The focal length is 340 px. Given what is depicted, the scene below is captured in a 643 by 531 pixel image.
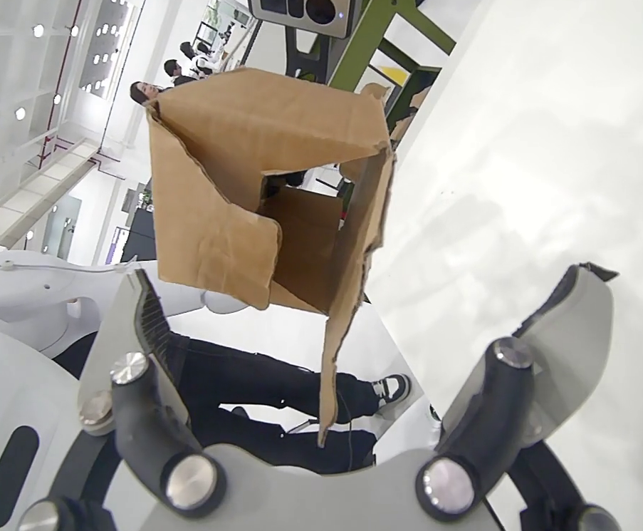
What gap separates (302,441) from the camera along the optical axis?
41.07 inches

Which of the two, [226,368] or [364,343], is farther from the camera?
[364,343]

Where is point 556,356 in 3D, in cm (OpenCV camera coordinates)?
(5.3, 2.1, 7.6)

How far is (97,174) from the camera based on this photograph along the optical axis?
5.091 metres

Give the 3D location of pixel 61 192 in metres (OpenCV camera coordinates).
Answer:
(-3.850, -1.074, 4.953)

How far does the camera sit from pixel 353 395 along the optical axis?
4.072ft

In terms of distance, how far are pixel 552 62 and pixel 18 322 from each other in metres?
0.746

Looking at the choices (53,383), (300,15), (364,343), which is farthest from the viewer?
(364,343)

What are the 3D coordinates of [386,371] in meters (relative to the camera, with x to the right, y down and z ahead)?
(0.264, 0.446, 1.465)

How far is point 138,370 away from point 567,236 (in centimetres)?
43.6

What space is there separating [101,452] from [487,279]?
0.466 meters

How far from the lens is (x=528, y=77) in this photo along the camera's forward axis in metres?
0.459

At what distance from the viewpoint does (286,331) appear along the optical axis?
2459 millimetres

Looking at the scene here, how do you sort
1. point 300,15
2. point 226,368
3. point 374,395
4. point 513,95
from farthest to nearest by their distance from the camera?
point 374,395, point 226,368, point 513,95, point 300,15

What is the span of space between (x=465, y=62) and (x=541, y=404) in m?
0.690

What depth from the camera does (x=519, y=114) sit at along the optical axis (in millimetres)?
462

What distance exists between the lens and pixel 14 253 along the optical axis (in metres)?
0.413

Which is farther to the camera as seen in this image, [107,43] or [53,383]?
[107,43]

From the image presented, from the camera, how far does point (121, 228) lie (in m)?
5.013

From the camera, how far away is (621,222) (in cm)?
32.2

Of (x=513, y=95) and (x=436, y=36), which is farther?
(x=436, y=36)

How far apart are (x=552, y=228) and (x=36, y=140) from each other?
258.78 inches

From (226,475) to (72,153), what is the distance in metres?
6.632
